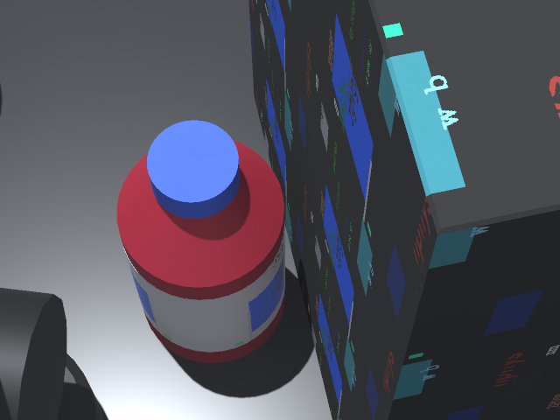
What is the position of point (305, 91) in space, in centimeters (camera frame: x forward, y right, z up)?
(37.2, 0.8, 3.5)

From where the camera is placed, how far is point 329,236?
38.7 cm

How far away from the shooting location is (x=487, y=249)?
23.6 centimetres

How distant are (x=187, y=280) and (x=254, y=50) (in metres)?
0.124

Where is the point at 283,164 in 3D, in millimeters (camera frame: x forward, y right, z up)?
(491, 1, 18)

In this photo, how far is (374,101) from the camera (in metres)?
0.260

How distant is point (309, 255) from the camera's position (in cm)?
46.1

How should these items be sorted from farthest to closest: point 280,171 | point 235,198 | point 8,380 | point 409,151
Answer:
1. point 280,171
2. point 235,198
3. point 8,380
4. point 409,151

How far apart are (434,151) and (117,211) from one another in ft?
0.765

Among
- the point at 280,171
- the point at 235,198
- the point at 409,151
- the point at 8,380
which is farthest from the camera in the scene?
the point at 280,171

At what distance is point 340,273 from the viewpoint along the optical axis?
1.236ft

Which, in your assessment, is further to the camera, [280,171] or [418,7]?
[280,171]

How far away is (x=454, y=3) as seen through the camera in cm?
24.2

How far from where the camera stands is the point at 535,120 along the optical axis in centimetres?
23.2

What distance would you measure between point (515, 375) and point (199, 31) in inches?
11.77

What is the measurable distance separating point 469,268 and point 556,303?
42 millimetres

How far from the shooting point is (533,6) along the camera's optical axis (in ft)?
0.794

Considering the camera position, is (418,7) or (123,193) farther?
(123,193)

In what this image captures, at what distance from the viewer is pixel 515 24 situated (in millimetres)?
240

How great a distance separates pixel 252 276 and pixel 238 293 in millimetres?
11

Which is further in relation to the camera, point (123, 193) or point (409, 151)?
point (123, 193)

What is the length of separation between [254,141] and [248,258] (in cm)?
13.0

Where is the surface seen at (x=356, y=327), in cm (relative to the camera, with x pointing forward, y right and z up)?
(36.6, 2.2, -3.4)
